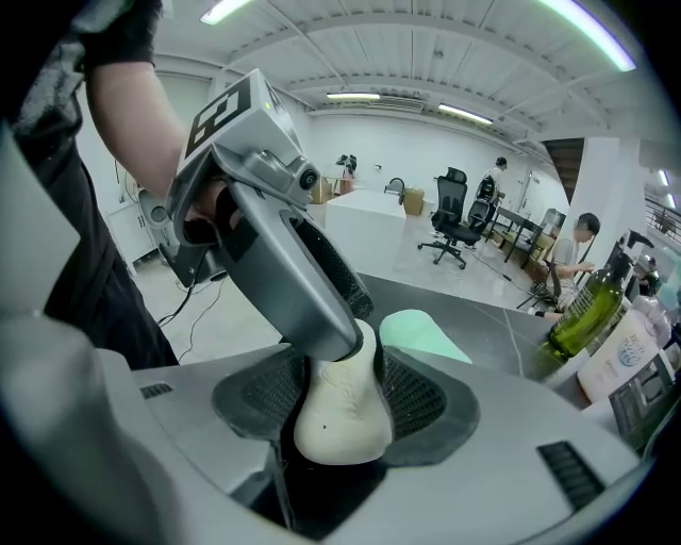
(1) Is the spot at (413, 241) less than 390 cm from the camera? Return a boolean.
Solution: true
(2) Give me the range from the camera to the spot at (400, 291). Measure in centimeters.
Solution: The camera is 19.5 cm from the spot at (400, 291).
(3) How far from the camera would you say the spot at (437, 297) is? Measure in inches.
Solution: Close to 7.2 in.
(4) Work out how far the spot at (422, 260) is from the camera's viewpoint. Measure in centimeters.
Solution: That's 194.3 cm.
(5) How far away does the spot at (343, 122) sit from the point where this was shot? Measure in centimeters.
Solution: Around 377.2 cm.
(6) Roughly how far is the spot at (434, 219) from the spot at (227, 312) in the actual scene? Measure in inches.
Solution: Looks like 95.6 in.
